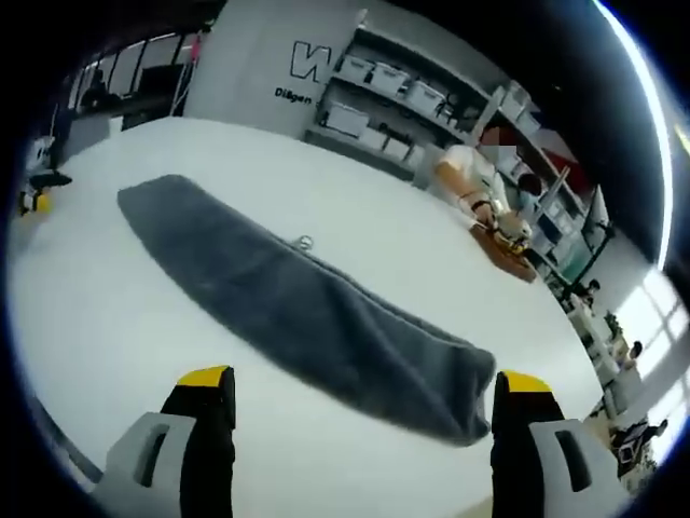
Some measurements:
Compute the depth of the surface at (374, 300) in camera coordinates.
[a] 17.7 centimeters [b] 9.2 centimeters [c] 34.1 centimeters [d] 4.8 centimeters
c
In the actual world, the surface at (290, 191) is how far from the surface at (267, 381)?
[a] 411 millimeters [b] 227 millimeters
a
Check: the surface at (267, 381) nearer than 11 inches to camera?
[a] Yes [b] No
a
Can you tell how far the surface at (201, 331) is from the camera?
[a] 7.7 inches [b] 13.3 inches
a
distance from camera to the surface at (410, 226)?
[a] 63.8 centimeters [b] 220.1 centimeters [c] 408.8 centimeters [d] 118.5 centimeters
a
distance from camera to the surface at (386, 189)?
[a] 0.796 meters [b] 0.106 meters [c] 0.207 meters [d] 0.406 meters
a
